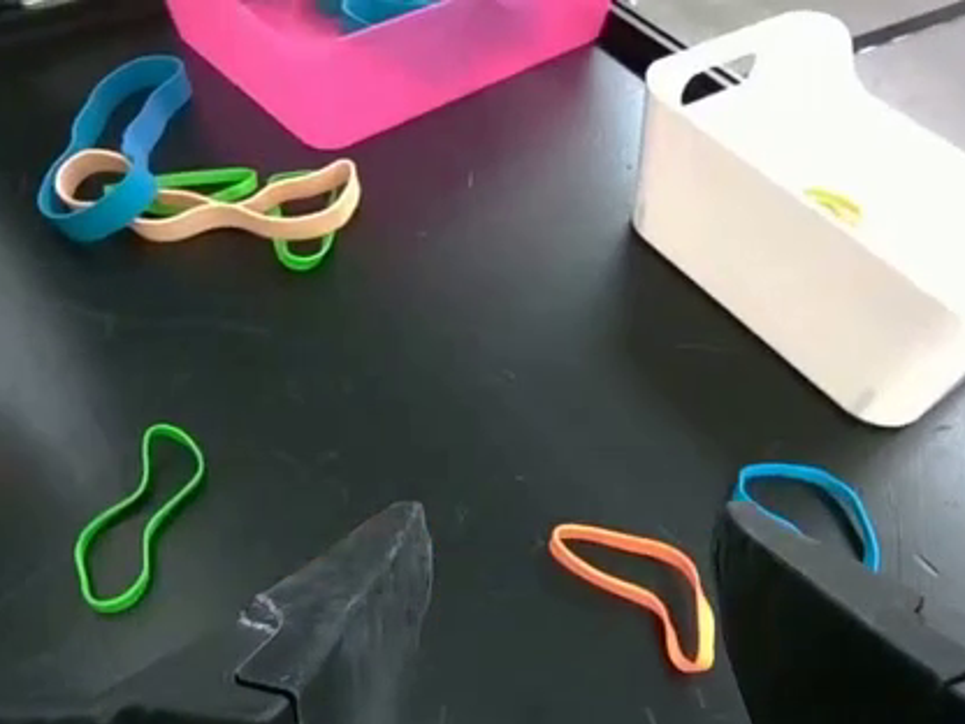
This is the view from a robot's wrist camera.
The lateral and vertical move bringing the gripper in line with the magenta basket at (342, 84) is ten centimetres left and eight centimetres up.
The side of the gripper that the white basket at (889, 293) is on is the right.
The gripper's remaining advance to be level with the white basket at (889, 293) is nineteen centimetres.
